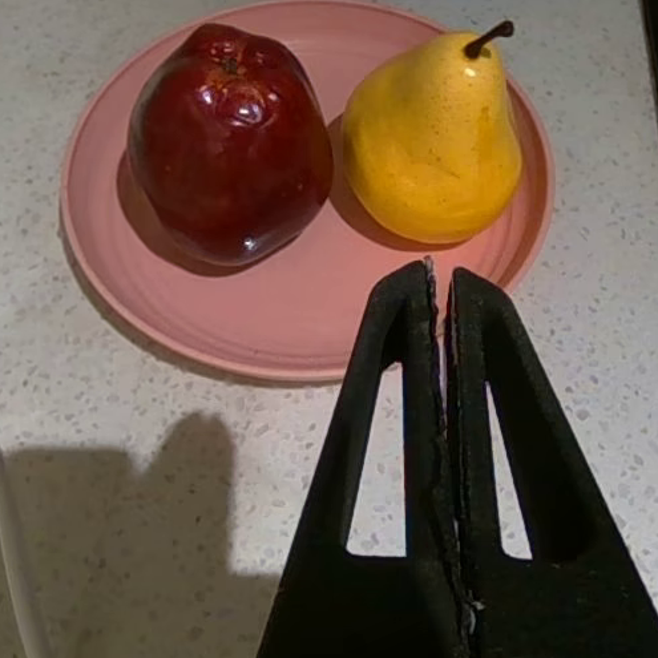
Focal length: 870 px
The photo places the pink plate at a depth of 34 cm.
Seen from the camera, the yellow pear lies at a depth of 30 cm.
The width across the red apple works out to 7 cm.
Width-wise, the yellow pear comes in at 6 cm.
